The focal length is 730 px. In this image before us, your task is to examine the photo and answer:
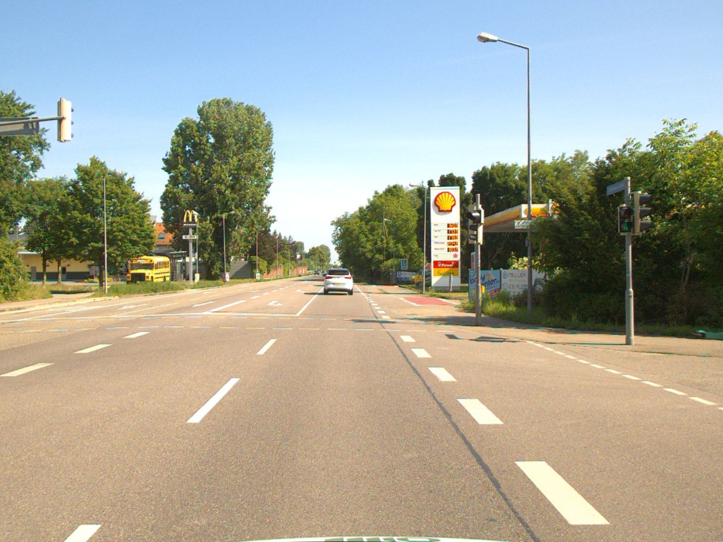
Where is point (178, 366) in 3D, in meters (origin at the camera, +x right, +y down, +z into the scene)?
(-2.87, 1.43, 11.37)

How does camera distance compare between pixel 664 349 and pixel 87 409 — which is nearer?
pixel 87 409

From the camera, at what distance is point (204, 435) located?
6817 mm

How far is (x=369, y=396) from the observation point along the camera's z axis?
907 centimetres

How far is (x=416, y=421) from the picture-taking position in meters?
7.43

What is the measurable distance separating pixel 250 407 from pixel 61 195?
5998 cm

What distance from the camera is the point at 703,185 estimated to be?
21.1 metres

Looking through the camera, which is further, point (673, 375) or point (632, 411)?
point (673, 375)

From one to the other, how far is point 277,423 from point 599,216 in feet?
53.7

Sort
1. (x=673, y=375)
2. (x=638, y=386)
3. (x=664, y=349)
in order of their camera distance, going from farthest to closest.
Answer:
(x=664, y=349), (x=673, y=375), (x=638, y=386)

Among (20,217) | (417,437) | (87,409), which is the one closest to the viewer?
(417,437)

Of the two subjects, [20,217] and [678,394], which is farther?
[20,217]

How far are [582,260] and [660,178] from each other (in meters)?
3.62

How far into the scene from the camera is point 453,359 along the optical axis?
13.0m

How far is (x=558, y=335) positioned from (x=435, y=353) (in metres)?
5.67

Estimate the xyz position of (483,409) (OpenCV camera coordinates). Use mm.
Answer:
(1360, 1468, 8165)

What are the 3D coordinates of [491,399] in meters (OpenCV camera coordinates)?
(1.54, 1.46, 8.71)

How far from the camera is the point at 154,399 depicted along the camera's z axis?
8544 millimetres

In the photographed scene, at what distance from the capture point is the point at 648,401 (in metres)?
8.57

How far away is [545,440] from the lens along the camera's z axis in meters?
6.67

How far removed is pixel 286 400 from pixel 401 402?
1.34 m

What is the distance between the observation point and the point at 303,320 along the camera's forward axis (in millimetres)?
22163

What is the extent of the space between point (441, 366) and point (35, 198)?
4987 cm
